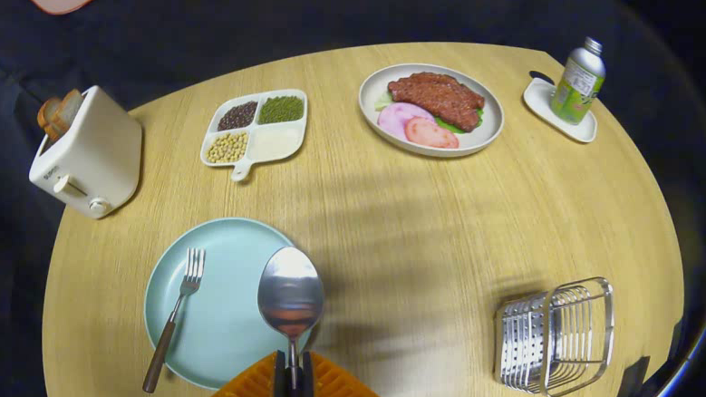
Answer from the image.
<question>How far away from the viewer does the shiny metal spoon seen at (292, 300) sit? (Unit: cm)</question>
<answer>13.8cm.</answer>
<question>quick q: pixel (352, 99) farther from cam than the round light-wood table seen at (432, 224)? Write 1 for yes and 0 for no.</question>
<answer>1</answer>
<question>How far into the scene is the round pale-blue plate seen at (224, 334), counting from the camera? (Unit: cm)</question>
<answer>26.5cm.</answer>
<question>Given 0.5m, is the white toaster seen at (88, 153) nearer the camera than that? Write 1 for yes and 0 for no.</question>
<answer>1</answer>
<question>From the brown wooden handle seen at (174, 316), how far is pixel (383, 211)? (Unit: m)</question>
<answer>0.275m.</answer>
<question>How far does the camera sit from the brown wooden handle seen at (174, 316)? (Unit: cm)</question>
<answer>25.8cm.</answer>
